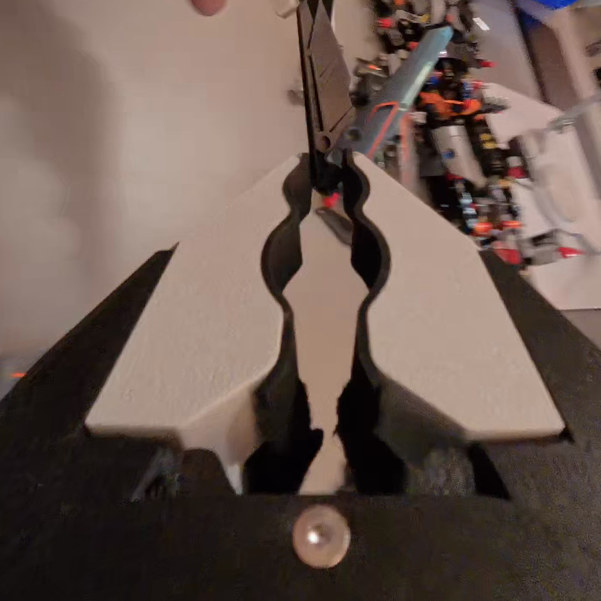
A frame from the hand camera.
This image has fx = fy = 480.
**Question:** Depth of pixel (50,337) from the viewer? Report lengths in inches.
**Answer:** 8.0 in

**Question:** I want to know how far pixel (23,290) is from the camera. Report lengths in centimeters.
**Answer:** 20.0 cm

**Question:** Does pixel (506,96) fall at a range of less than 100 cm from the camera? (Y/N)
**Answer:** Y

